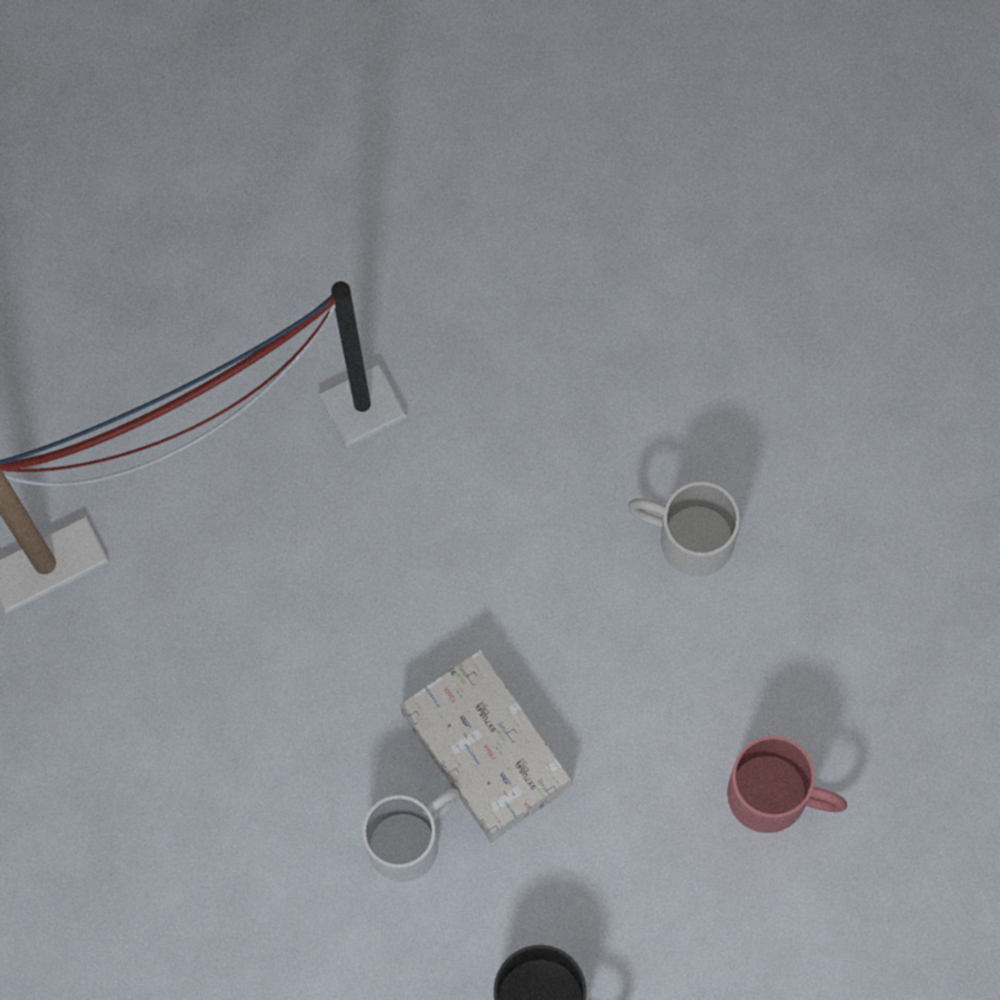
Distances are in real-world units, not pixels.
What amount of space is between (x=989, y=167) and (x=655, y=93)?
1.123 feet

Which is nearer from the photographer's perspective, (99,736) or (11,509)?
(11,509)

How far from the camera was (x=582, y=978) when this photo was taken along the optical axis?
350.6cm

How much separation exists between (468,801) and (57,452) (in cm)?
53.9

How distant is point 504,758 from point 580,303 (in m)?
0.47

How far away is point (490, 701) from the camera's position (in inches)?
142.49

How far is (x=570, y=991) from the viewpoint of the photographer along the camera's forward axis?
3.61m

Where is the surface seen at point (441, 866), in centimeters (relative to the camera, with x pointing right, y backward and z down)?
(-5.6, -364.2, 35.2)

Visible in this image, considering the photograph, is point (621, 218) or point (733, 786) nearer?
point (733, 786)

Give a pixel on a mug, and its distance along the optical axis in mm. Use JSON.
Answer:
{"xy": [405, 834], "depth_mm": 3646}

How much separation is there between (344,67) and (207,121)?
0.15 meters

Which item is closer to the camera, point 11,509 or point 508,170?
point 11,509

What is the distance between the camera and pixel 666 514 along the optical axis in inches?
142.43

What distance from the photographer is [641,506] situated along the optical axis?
363.7 centimetres

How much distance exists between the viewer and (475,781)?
3.60 meters

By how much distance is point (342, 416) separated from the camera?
372.8 cm

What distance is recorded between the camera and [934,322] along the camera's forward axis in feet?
12.33

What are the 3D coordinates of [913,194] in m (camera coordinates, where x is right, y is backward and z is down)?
(0.413, -3.787, -0.305)
